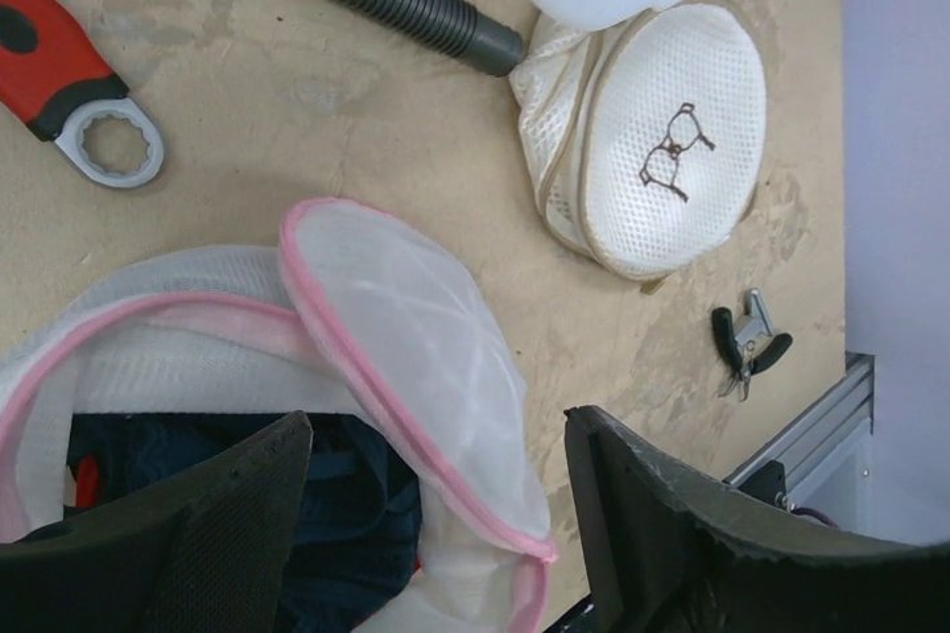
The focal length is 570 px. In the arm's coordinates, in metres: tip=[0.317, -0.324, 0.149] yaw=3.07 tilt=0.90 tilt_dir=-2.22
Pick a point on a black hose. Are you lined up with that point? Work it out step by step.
Black hose: at (490, 56)
Where the gripper would land if lowered straight down: (404, 398)
Error right in the picture ≈ 0.090 m
Error up in the picture ≈ 0.138 m
Picture right, in the arm's axes = (cos(yaw), sin(yaw)) = (cos(3.07), sin(3.07)) = (-0.997, 0.072)
Picture up, in the arm's axes = (-sin(yaw), cos(yaw)) = (-0.072, -0.997)
Move = error right · picture right + error up · picture up = 0.090 · (-0.997, 0.072) + 0.138 · (-0.072, -0.997) = (-0.100, -0.131) m
Goal = tip + move = (0.317, -0.324) + (-0.100, -0.131) = (0.217, -0.455) m
Distance to move = √((-0.100)² + (-0.131)²) = 0.165 m
Lined up (within 0.02 m)? 0.165 ≥ 0.02, so no
